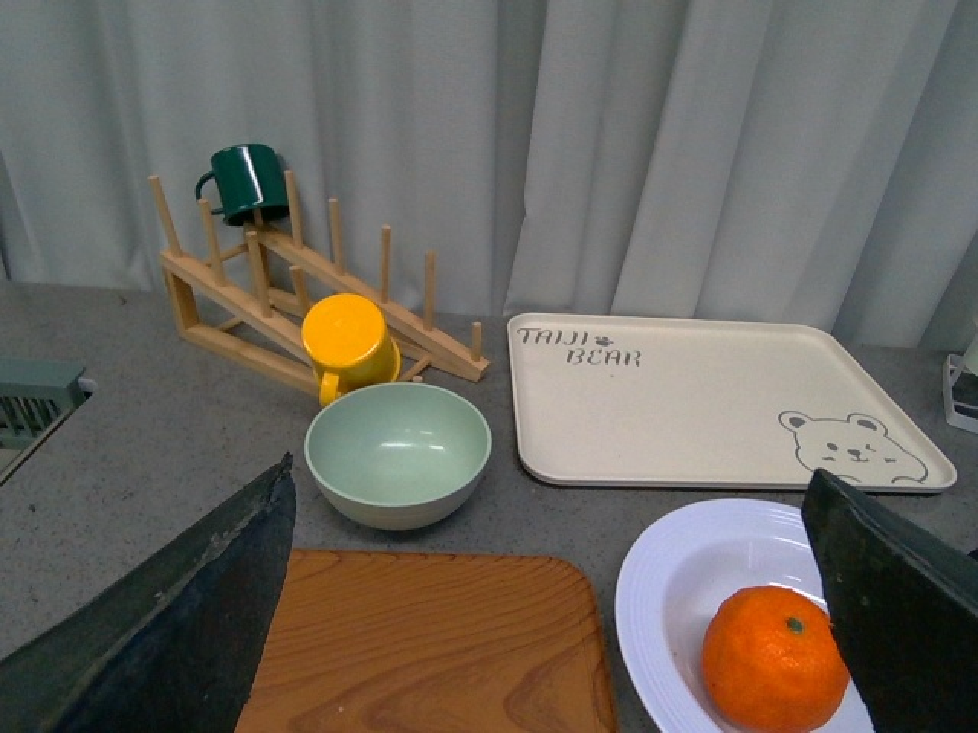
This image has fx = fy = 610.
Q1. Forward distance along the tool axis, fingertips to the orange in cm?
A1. 11.6 cm

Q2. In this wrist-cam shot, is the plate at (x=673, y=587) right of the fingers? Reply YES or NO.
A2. YES

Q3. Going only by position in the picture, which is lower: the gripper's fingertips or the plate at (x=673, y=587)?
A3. the plate at (x=673, y=587)

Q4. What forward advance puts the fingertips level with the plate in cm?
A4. 19.4 cm

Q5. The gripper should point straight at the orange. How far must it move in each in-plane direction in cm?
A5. right by 13.5 cm, then down by 21.5 cm

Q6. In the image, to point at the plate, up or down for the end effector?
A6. down

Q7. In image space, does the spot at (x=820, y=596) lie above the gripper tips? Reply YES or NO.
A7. NO

